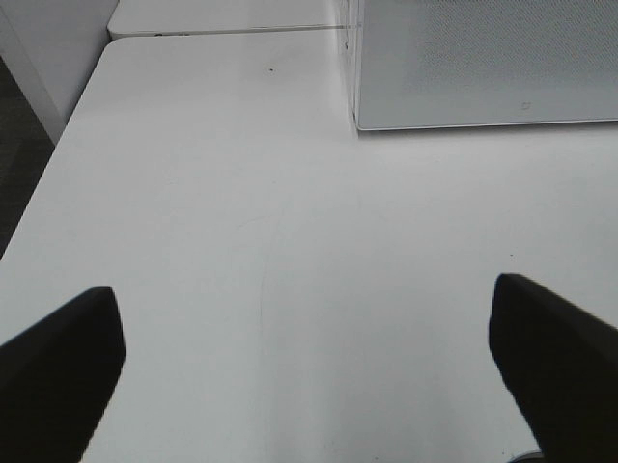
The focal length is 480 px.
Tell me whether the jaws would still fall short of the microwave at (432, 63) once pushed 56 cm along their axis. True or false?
False.
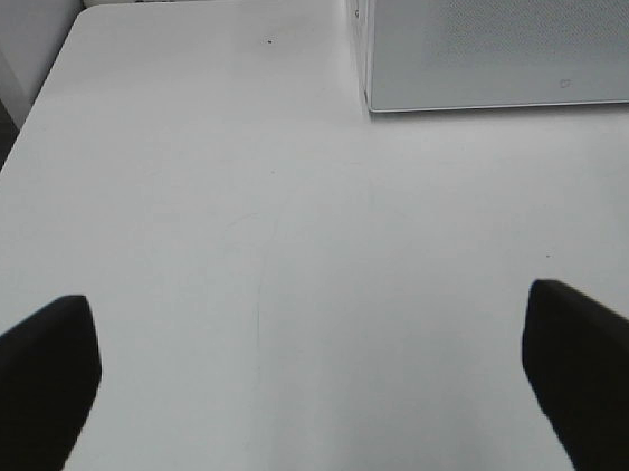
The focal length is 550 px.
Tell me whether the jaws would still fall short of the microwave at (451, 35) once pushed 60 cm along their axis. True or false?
False.
